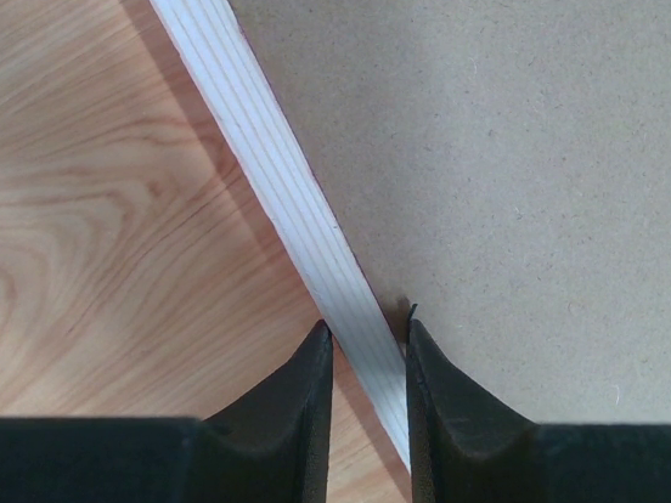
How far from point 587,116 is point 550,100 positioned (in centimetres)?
1.3

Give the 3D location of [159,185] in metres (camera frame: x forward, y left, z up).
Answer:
(0.138, 0.045, 0.017)

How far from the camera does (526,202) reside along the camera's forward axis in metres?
0.148

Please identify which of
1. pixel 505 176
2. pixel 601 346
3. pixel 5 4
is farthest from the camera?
pixel 601 346

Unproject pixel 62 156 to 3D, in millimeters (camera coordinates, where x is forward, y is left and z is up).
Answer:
(132, 66, 23)

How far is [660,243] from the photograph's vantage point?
156 millimetres

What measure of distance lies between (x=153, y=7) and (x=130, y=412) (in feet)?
0.358

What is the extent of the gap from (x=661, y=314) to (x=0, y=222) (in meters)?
0.194

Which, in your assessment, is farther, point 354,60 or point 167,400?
point 167,400

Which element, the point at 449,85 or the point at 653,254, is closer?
the point at 449,85

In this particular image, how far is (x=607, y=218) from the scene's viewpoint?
152 mm

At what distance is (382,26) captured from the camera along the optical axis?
5.09 inches

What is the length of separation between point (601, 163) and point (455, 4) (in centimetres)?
6.2

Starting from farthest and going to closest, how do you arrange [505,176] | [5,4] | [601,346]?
1. [601,346]
2. [505,176]
3. [5,4]

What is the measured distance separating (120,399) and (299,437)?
0.311 feet

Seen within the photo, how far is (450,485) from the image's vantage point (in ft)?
0.223

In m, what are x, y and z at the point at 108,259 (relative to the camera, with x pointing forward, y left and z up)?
(0.142, 0.059, -0.002)

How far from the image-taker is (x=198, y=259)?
0.477 feet

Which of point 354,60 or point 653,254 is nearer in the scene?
point 354,60

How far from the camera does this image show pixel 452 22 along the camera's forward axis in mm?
131

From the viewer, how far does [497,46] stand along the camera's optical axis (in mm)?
134

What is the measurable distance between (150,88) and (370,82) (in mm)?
54

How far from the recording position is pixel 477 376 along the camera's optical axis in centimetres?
16.4
